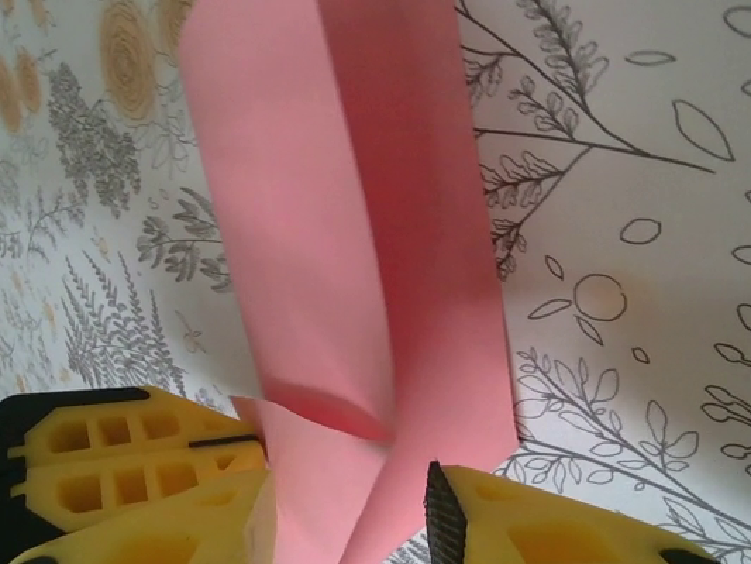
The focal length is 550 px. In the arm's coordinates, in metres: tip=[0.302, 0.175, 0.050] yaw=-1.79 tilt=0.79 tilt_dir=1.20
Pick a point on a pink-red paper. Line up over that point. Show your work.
Pink-red paper: pixel (410, 374)
Spot straight below the gripper: (460, 416)
Gap right in the image ≈ -0.008 m
Gap up in the image ≈ 0.009 m
Image right, in the arm's axes = (cos(yaw), sin(yaw)) = (cos(-1.79), sin(-1.79)) = (-0.217, -0.976)
Image up, in the arm's axes = (-sin(yaw), cos(yaw)) = (0.976, -0.217)
Move = gap right · image right + gap up · image up = -0.008 · (-0.217, -0.976) + 0.009 · (0.976, -0.217) = (0.011, 0.006) m
New position = tip + move = (0.302, 0.175) + (0.011, 0.006) = (0.313, 0.181) m
Distance to move = √(0.011² + 0.006²) = 0.013 m
Already lined up (within 0.02 m)? 0.013 < 0.02, so yes
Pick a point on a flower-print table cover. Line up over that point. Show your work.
Flower-print table cover: pixel (630, 69)
Spot straight below the gripper: (460, 416)
Gap right in the image ≈ 0.022 m
Gap up in the image ≈ 0.067 m
Image right, in the arm's axes = (cos(yaw), sin(yaw)) = (cos(-1.79), sin(-1.79)) = (-0.217, -0.976)
Image up, in the arm's axes = (-sin(yaw), cos(yaw)) = (0.976, -0.217)
Move = gap right · image right + gap up · image up = 0.022 · (-0.217, -0.976) + 0.067 · (0.976, -0.217) = (0.061, -0.036) m
New position = tip + move = (0.302, 0.175) + (0.061, -0.036) = (0.363, 0.139) m
Distance to move = √(0.061² + (-0.036)²) = 0.071 m
Already lined up (within 0.02 m)? 0.071 ≥ 0.02, so no
